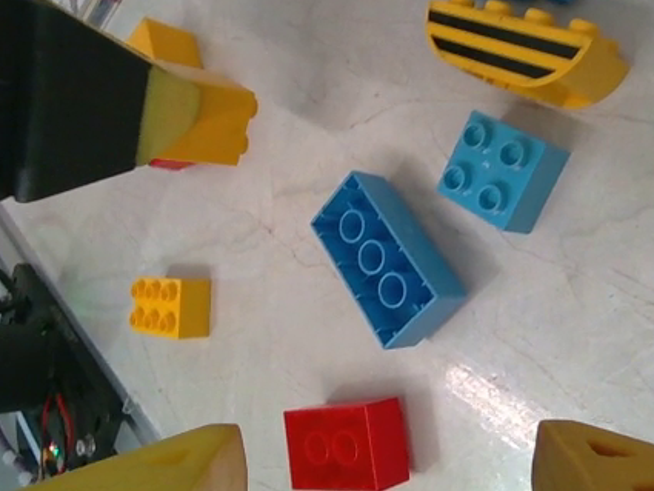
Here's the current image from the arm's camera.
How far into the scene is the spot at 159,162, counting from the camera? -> Estimated at 35.4 cm.
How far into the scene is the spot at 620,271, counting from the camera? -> Estimated at 18.4 cm.
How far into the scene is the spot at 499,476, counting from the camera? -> Estimated at 21.2 cm.
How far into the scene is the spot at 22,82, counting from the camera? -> Estimated at 17.8 cm.
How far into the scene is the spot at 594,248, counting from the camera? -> Estimated at 19.1 cm.
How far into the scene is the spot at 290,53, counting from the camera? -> Estimated at 30.3 cm.
